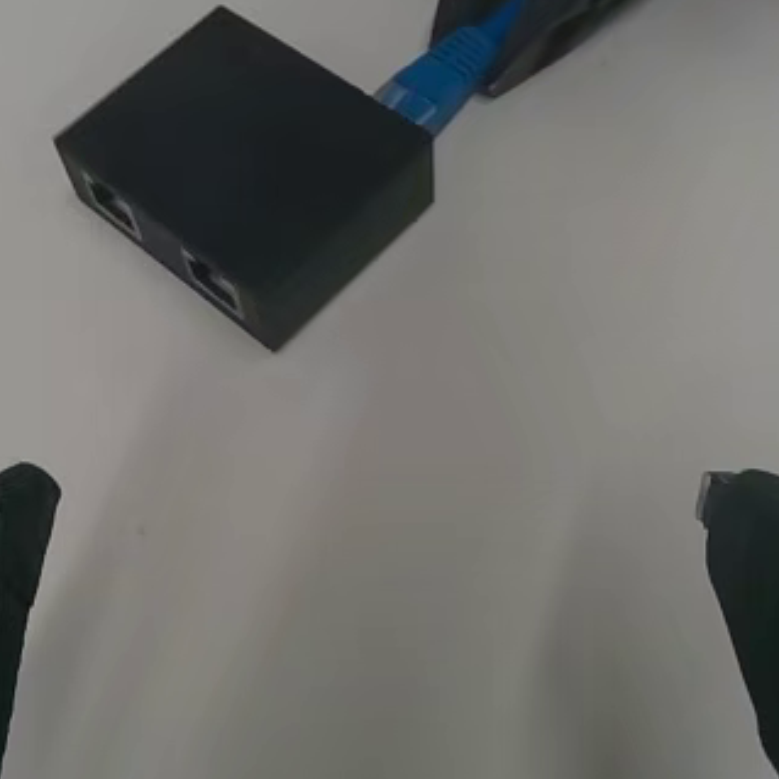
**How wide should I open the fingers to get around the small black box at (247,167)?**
Close to 2.3 inches.

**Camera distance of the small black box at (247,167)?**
Close to 6.8 inches.

